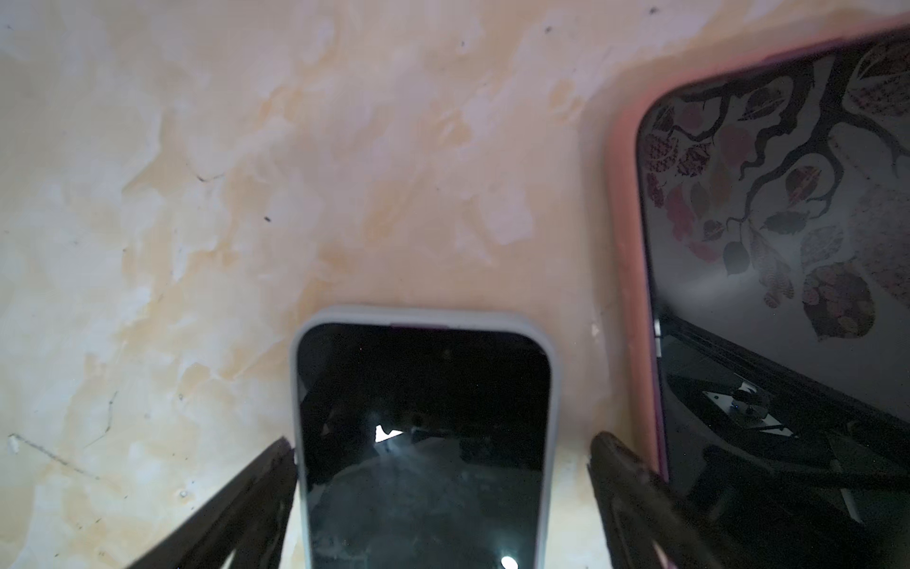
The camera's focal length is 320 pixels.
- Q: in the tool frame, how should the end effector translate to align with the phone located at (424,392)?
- Roughly 0.4cm to the left and 2.0cm up.
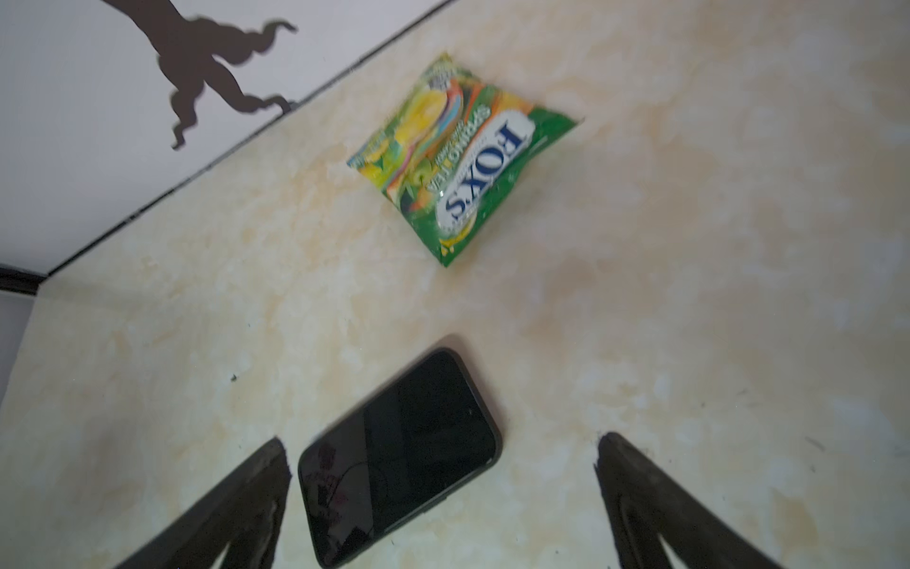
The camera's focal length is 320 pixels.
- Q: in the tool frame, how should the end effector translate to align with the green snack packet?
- Roughly 0.7cm to the right and 4.9cm up.
